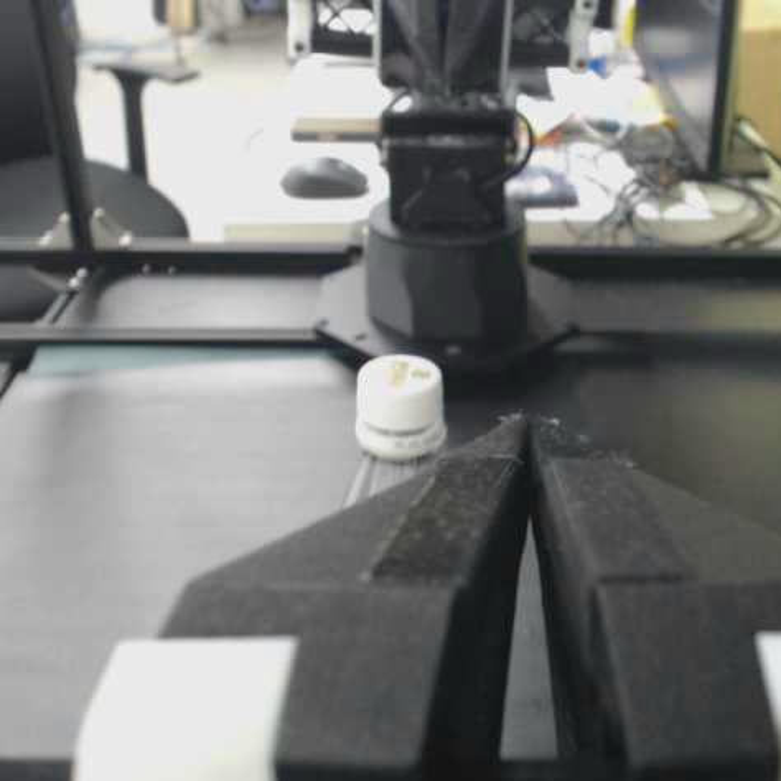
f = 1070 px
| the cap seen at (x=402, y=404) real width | 0.032 metres |
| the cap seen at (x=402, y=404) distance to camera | 0.375 metres |
